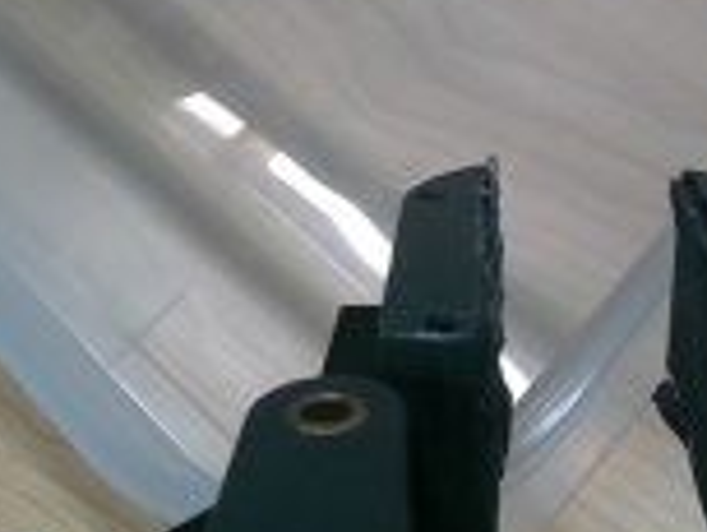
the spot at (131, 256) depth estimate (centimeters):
24
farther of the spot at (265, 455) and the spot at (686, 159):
spot at (686, 159)
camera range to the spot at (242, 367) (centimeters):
22
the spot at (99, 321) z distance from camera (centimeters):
23
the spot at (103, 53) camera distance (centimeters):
27
